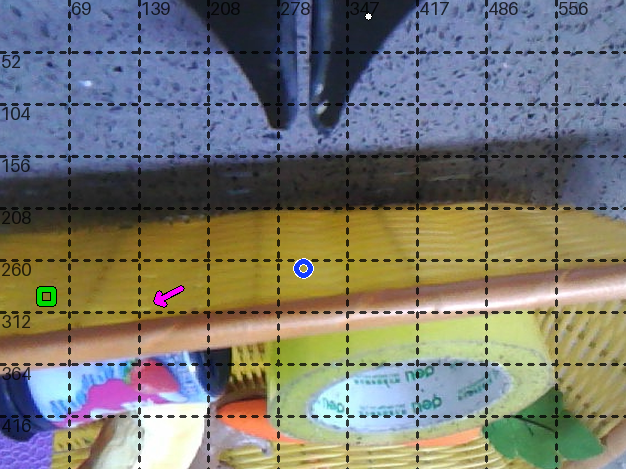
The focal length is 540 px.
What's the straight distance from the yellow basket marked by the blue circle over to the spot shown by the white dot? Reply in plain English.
That's roughly 8.7 centimeters.

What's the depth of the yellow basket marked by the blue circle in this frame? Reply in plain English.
Maybe 15.1 centimeters.

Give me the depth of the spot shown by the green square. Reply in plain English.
It's about 14.4 centimeters away.

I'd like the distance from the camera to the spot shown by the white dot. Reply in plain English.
Roughly 7.5 centimeters from the viewpoint.

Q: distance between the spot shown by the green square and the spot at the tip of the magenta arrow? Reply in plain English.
~3.1 centimeters

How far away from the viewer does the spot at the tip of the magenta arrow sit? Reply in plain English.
The spot at the tip of the magenta arrow sits about 13.8 centimeters away.

